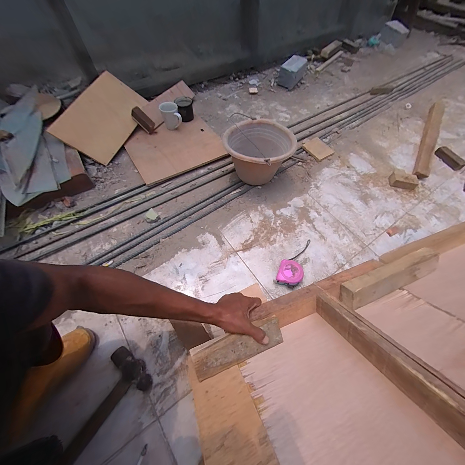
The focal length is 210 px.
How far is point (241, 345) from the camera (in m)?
0.40
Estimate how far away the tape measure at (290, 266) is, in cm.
68.2
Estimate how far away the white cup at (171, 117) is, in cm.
98.5
